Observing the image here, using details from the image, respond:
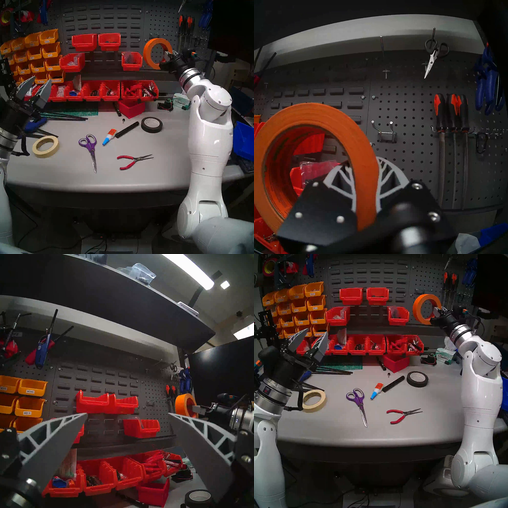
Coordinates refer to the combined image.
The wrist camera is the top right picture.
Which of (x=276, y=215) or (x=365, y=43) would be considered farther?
(x=365, y=43)

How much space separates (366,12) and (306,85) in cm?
38.2

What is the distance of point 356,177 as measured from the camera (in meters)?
0.078

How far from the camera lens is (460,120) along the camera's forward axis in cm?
33.6

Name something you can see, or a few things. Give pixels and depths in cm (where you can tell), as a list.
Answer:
- double metal hook (386, 132): 37.9 cm
- dark grey perforated pegboard (408, 110): 38.3 cm
- wide bright orange tape roll (310, 159)

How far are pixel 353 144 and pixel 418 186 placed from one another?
4.9cm

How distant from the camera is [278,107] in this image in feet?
1.453

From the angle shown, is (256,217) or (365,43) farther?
(365,43)

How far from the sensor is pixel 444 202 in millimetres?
322

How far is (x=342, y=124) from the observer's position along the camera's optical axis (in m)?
0.083

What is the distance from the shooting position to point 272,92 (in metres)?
0.465

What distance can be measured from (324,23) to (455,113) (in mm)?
634

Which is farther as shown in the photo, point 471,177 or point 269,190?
point 471,177

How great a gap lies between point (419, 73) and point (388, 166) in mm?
387

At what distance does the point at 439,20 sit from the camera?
55.7cm

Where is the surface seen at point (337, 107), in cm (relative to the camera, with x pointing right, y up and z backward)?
(-14.6, 6.8, -41.0)

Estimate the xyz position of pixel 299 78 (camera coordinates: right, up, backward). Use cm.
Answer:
(-33.1, 20.3, -45.5)

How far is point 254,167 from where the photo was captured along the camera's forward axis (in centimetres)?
7.2
